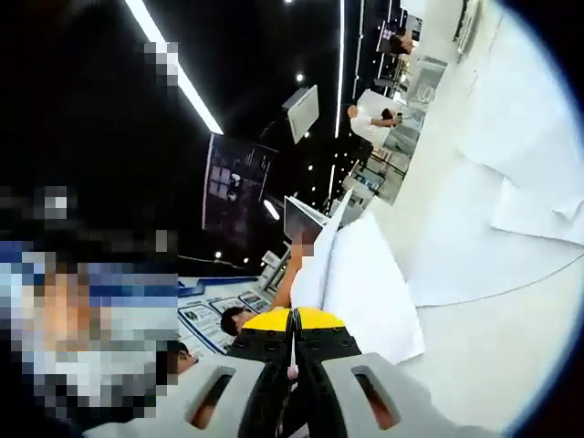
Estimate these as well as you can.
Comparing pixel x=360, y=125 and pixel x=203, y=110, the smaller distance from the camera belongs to pixel x=203, y=110.
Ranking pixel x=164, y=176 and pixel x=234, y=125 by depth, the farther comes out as pixel x=234, y=125.
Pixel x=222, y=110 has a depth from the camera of 2.10 m.
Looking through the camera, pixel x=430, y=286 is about 0.23 m away.
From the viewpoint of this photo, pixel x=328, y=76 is 3.27 m away.
